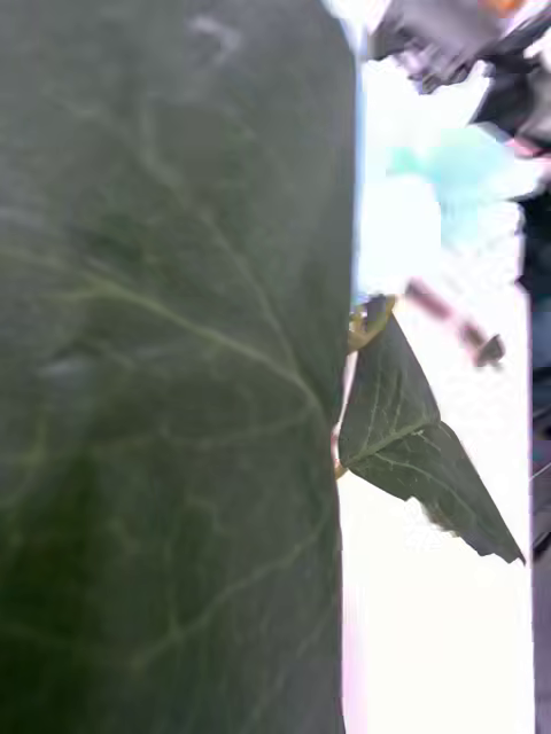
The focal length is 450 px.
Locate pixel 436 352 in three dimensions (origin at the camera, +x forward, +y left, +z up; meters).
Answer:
(0.675, -0.246, 0.022)

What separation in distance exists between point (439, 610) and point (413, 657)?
0.053 meters

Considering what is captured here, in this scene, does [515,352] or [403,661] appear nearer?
[403,661]

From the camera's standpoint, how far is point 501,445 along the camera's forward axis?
23.13 inches

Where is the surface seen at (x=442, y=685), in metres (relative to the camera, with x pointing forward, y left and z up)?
(0.334, -0.127, -0.239)

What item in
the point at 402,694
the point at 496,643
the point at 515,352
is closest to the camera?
the point at 402,694

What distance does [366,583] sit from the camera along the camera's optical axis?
0.361 m

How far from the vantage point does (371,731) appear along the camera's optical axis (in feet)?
0.952

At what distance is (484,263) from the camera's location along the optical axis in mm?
905

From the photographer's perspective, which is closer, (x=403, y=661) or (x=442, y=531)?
(x=403, y=661)

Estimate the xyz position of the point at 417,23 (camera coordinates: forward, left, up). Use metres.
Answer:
(4.593, -1.488, 3.559)

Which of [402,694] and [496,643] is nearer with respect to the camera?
[402,694]

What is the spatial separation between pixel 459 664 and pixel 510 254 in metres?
0.693

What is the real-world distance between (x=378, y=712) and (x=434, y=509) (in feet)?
0.653

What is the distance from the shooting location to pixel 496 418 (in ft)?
2.067

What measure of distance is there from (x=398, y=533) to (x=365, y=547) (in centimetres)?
4.5

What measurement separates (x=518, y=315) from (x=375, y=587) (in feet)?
2.620

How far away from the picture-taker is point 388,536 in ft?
1.322

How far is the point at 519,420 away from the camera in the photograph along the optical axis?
2.149 ft

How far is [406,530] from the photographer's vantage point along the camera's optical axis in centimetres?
41.7

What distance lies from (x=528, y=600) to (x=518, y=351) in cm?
51.6

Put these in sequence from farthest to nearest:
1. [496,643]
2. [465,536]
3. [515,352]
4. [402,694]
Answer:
1. [515,352]
2. [465,536]
3. [496,643]
4. [402,694]

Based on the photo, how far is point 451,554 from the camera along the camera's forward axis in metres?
0.423
